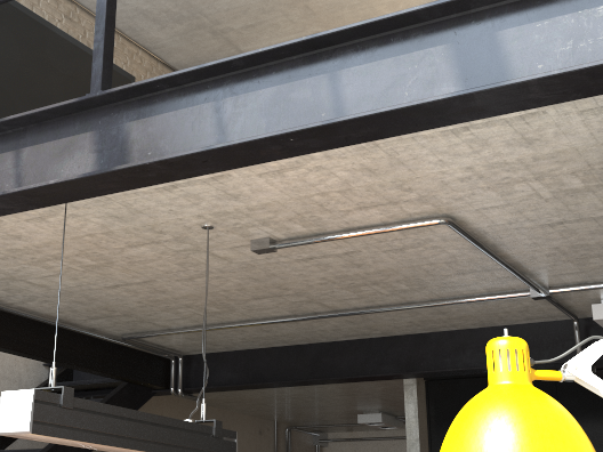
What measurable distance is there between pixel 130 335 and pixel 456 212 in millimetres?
2566

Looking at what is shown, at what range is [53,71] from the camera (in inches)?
203

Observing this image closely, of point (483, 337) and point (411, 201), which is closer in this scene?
point (411, 201)

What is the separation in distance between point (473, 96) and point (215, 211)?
1.59 metres

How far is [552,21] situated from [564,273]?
7.82 feet

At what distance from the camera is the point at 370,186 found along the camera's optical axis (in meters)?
3.37

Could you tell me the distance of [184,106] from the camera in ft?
8.56

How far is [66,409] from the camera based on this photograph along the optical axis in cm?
284

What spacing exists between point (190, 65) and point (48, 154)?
603 cm

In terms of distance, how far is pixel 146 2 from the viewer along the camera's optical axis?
7.66 meters

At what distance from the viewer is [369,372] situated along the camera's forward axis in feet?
18.7

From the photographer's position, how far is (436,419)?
6.66 m

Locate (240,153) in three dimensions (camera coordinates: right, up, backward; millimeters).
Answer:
(-150, 178, -2475)

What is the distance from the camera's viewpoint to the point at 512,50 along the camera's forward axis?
7.28 ft

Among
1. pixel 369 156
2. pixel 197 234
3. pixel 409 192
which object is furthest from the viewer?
pixel 197 234

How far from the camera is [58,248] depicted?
4041 mm

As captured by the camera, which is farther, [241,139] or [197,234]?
[197,234]

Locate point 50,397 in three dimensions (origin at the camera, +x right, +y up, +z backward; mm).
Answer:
(-694, -477, -2783)

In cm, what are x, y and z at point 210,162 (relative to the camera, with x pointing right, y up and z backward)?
(-23, 16, -253)

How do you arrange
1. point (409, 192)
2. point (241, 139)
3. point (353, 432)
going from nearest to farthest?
point (241, 139) → point (409, 192) → point (353, 432)

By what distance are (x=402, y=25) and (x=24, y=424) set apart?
1.44 meters

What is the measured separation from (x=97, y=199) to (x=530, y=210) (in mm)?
1504

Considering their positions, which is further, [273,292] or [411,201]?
[273,292]
